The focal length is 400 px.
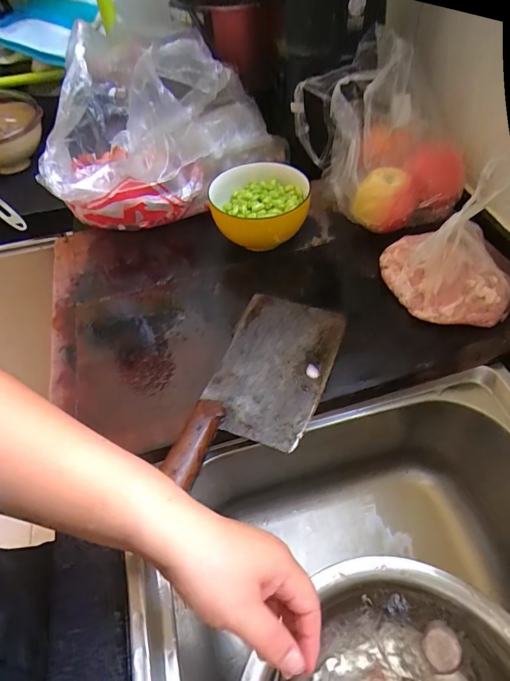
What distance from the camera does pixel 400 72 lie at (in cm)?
53.8

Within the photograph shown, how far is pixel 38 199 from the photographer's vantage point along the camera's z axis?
0.861m

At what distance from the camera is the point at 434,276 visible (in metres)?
0.463

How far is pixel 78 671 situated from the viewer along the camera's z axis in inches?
12.18

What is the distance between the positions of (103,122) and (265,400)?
0.532 m

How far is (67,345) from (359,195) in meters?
0.415

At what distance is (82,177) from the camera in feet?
1.584

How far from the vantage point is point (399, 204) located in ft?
1.693

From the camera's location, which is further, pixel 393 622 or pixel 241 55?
pixel 241 55

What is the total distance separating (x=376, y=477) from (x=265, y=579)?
325 mm

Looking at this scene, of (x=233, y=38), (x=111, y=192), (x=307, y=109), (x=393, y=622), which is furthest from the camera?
(x=233, y=38)

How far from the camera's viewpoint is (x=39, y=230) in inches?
28.43

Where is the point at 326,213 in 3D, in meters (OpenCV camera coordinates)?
(0.109, -0.192, 0.603)

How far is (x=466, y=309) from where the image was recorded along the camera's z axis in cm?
44.7

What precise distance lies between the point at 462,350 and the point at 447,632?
0.285m

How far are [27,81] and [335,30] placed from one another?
672 mm

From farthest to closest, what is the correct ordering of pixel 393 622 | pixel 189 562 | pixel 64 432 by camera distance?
pixel 393 622, pixel 64 432, pixel 189 562

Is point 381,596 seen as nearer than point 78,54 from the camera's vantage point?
Yes

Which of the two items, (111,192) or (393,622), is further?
(111,192)

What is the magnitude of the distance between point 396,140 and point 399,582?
54.3 cm

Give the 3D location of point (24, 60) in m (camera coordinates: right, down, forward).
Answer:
(-0.474, -0.574, 0.821)

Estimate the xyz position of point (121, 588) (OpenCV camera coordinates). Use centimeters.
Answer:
(-11.4, 21.2, 34.1)

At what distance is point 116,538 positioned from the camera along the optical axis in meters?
0.243
